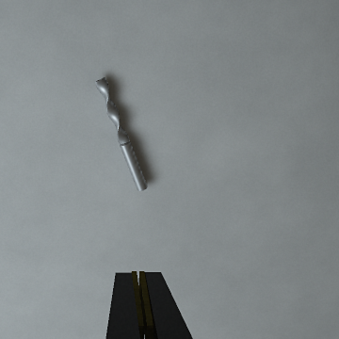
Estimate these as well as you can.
### How far from the camera would you say the drill bit located at 123,136 is in cm?
Approximately 26.2 cm.

